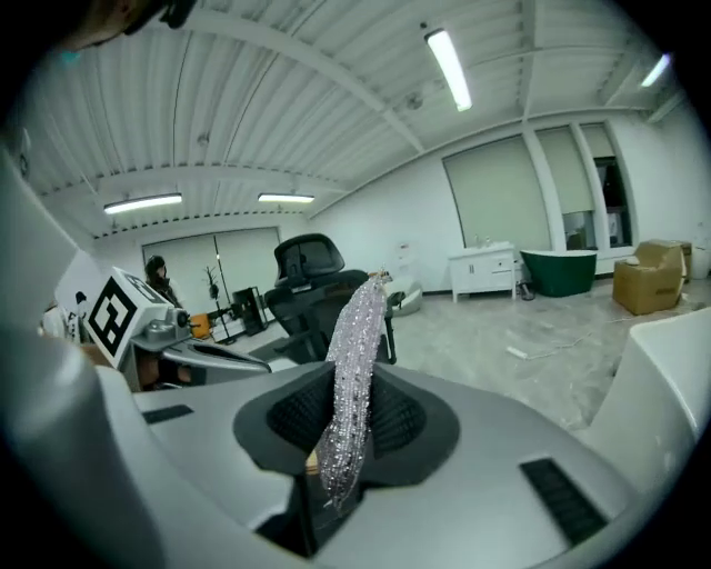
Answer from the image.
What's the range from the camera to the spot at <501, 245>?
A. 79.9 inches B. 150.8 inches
A
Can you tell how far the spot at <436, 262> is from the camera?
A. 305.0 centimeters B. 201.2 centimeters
A
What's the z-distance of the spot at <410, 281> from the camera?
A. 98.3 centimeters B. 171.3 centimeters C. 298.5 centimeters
C
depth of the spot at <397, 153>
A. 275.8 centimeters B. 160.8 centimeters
A
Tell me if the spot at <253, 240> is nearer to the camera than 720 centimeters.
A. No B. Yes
B
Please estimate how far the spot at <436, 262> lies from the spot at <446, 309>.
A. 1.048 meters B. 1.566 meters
A
